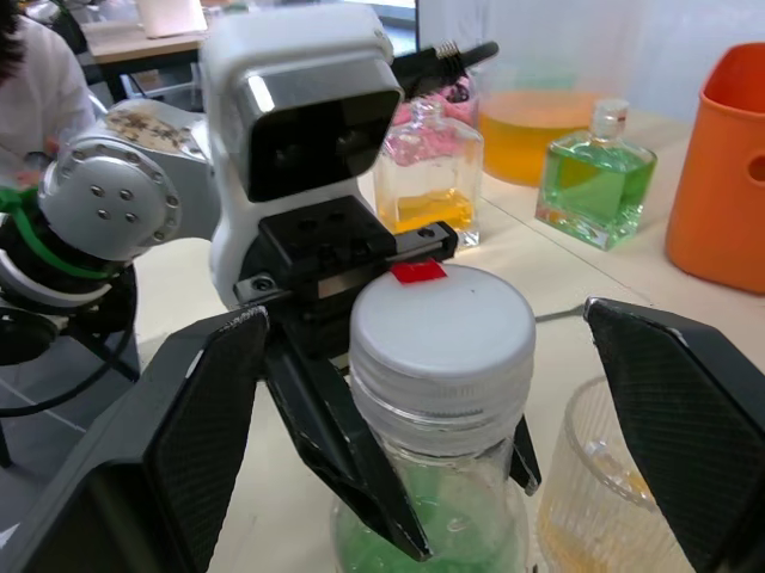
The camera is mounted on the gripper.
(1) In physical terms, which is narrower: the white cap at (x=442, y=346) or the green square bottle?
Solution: the white cap
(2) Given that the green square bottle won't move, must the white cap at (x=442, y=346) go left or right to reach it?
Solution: right
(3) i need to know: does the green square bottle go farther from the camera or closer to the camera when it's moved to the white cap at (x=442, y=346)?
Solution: closer
